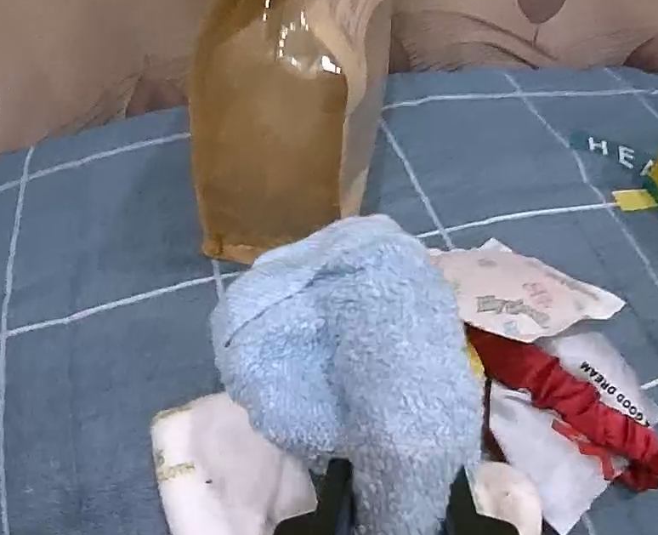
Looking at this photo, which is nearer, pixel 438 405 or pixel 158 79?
pixel 438 405

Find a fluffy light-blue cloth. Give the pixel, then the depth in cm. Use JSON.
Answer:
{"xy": [352, 343], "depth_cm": 13.0}

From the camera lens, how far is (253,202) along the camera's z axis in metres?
0.236

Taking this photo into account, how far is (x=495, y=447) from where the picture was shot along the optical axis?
0.643 feet

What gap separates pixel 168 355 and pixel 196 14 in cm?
22.6

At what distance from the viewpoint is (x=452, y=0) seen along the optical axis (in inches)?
13.91

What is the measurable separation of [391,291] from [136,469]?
0.474ft

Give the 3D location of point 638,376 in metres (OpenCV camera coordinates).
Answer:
(0.158, 0.053, 0.230)

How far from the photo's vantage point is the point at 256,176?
0.223 m

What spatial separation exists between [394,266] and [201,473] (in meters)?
0.109

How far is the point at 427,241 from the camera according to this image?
0.282 meters

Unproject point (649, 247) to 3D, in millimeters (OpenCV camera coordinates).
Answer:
(203, -18, 288)

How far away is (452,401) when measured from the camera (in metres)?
0.117

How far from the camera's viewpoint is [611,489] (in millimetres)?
194

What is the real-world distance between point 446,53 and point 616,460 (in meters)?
0.331

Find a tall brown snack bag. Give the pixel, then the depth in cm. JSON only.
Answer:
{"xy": [284, 88], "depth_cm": 18.8}

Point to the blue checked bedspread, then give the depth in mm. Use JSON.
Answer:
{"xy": [46, 292], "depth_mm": 257}

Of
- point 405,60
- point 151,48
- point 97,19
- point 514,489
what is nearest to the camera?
point 514,489

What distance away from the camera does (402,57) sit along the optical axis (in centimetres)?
38.6

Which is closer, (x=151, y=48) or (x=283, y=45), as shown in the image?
(x=283, y=45)
